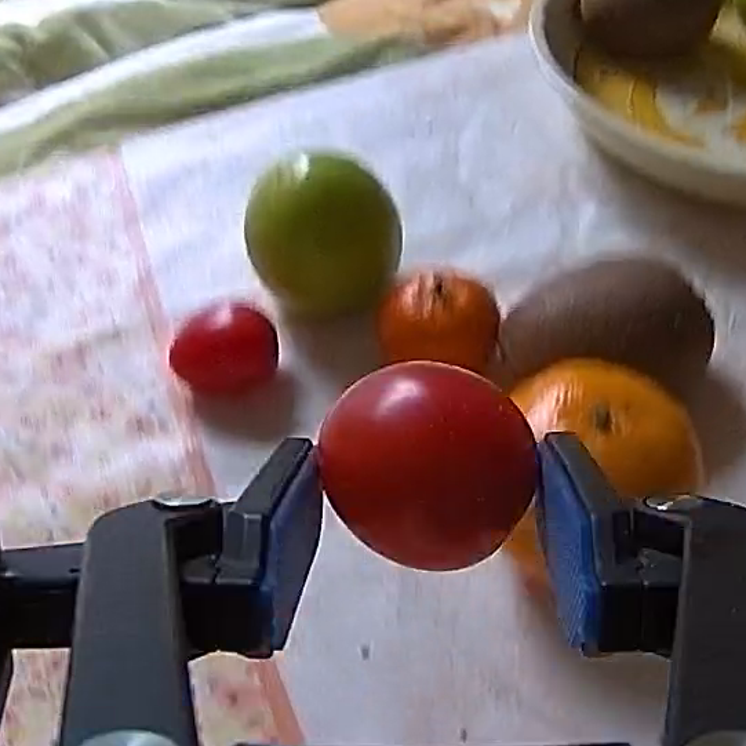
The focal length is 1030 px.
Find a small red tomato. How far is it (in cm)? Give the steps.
Location: (228, 345)
Endpoints: (170, 348), (277, 348)
Apparent size = 277 - 170 = 107 px
Physical size ≈ 3.4 cm
Distance = focal length · physical size / apparent size = 1030 · 3.4 / 107 = 32.7 cm
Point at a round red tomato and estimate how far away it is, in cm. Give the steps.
Location: (428, 457)
Endpoints: (346, 393), (509, 533)
Apparent size = √((509 - 346)² + (533 - 393)²) = 215 px
Physical size ≈ 3.0 cm
Distance = focal length · physical size / apparent size = 1030 · 3.0 / 215 = 14.4 cm
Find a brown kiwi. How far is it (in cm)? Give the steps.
Location: (619, 308)
Endpoints: (506, 317), (715, 327)
Apparent size = √((715 - 506)² + (327 - 317)²) = 209 px
Physical size ≈ 6.5 cm
Distance = focal length · physical size / apparent size = 1030 · 6.5 / 209 = 32.0 cm
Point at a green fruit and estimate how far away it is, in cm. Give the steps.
Location: (320, 214)
Endpoints: (322, 153), (322, 316)
Apparent size = 316 - 153 = 163 px
Physical size ≈ 5.3 cm
Distance = focal length · physical size / apparent size = 1030 · 5.3 / 163 = 33.5 cm
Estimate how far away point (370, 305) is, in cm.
35.4
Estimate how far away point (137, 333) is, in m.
0.350
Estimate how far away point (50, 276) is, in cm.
37.2
